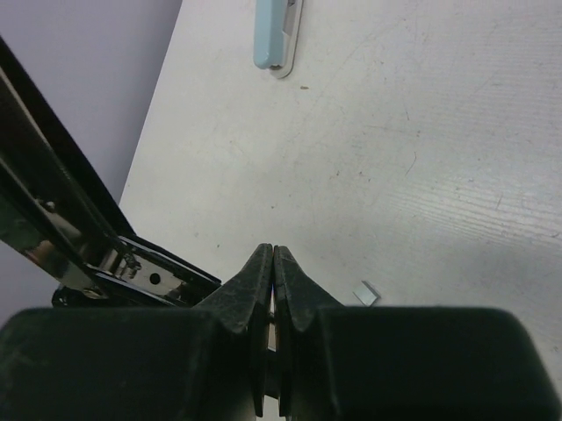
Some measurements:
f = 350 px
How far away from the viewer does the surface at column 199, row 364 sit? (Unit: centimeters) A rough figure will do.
3

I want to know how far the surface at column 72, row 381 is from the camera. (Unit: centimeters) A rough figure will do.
3

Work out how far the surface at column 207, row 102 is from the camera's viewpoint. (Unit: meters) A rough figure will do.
0.50

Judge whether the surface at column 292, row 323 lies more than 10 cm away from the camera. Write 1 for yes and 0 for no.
0

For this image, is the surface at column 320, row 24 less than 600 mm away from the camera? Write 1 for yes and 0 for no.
1

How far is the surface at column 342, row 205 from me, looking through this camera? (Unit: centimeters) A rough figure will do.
31

